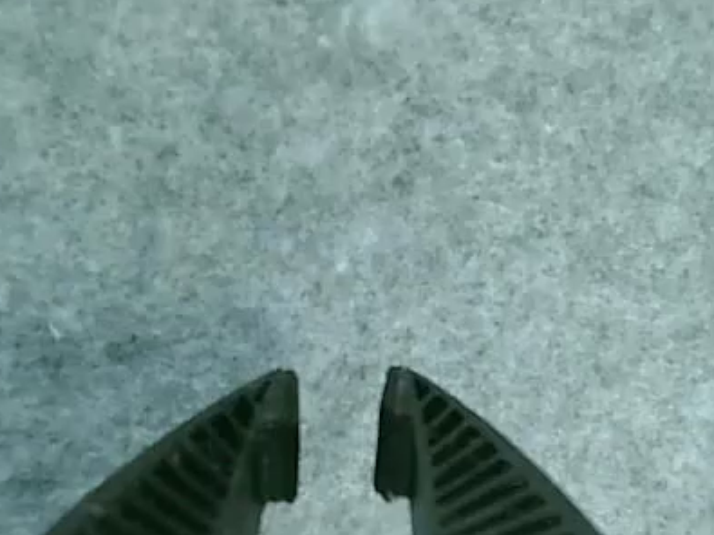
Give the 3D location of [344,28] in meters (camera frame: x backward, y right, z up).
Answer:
(-0.166, -0.003, 0.049)

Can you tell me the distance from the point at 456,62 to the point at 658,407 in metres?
0.09

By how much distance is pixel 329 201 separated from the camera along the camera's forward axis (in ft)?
0.53

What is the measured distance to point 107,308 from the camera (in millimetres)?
148

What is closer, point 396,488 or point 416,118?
point 396,488

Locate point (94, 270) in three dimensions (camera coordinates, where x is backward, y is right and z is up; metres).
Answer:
(-0.148, -0.048, 0.000)

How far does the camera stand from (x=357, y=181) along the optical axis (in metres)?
0.16

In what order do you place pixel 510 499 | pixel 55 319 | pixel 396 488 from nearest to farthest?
pixel 510 499 → pixel 396 488 → pixel 55 319

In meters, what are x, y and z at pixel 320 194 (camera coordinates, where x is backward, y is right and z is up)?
(-0.162, -0.007, 0.014)

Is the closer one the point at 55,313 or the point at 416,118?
the point at 55,313

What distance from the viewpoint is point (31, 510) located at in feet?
0.47

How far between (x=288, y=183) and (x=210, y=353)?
36 millimetres

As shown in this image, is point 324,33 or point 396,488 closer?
point 396,488

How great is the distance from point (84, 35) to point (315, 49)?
0.04 meters

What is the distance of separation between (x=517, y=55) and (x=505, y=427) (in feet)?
0.26

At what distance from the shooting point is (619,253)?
18.2cm

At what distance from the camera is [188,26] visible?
0.512ft

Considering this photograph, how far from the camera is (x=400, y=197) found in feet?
0.55

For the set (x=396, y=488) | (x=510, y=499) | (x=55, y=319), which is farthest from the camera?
(x=55, y=319)

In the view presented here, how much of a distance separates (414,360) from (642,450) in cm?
5.5

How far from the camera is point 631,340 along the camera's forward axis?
0.18 m

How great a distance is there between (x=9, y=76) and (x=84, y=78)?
1.3 centimetres

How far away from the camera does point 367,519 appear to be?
0.16m
